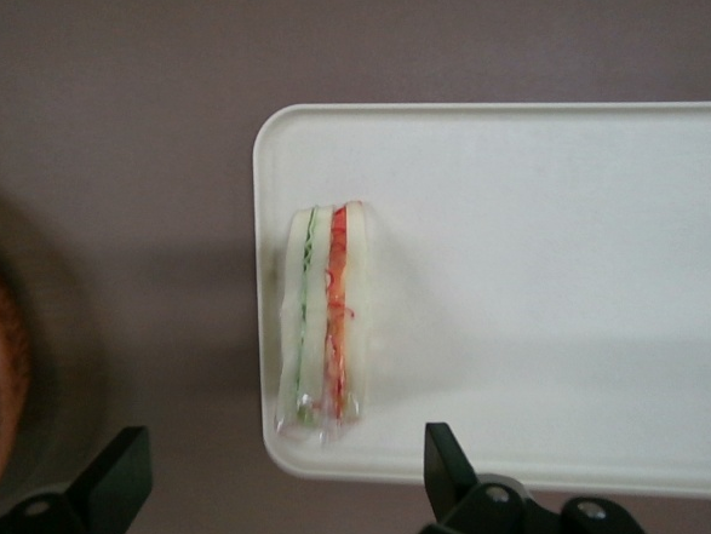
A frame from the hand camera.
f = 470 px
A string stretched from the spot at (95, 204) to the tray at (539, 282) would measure 322 mm.
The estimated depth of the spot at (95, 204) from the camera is 339 mm.
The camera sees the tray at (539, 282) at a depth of 325 mm.
